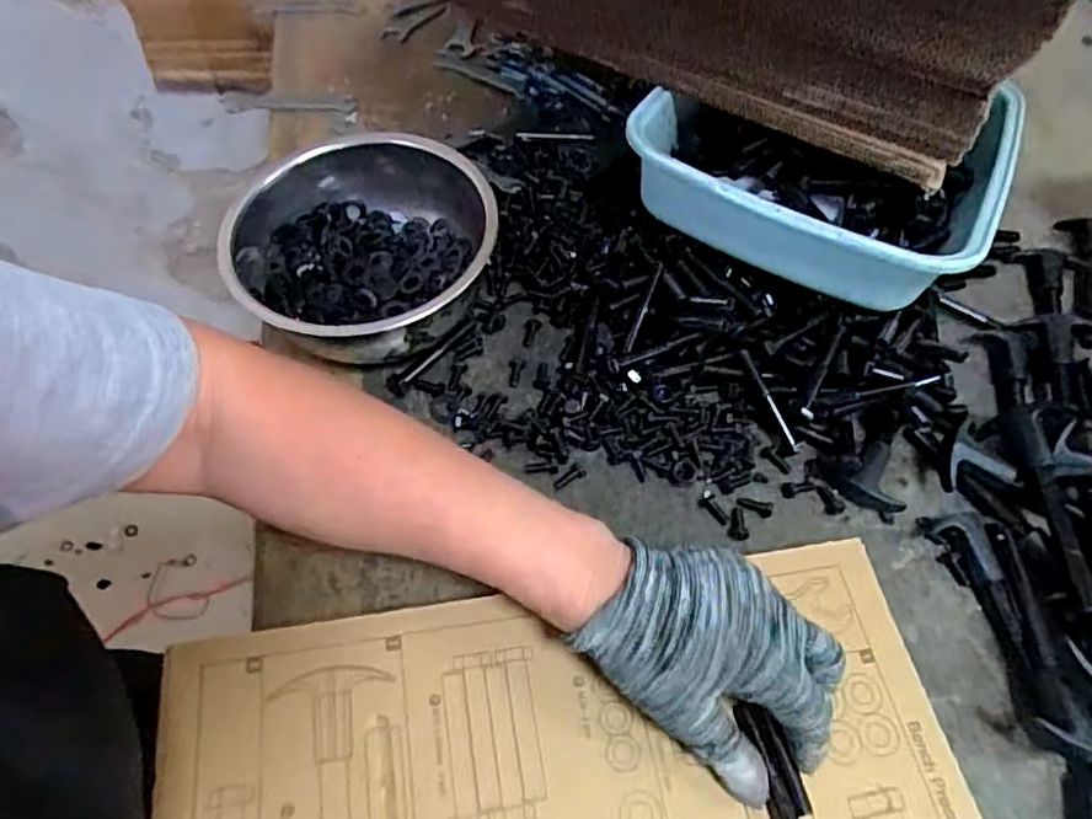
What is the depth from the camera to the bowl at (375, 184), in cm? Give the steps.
Edge pixels: (217, 247), (494, 247)
Physical size parallel to the image plane ≈ 18.5 cm
Size in pixels = 494 - 217 = 277 px
Focal length ≈ 710 px
Distance = focal length · physical size / size in pixels = 710 · 18.5 / 277 = 47.4 cm
